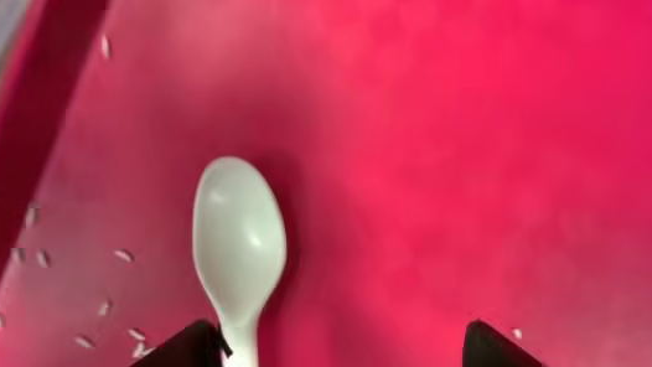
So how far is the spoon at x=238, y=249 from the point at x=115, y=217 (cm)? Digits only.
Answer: 5.4
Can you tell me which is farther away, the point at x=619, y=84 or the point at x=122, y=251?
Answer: point at x=122, y=251
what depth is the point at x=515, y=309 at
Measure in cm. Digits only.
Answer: 14.0
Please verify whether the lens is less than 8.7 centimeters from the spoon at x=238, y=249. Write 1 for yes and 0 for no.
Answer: 0
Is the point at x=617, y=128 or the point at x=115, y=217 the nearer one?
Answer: point at x=617, y=128
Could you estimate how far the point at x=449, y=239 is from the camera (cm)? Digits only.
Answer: 14.3
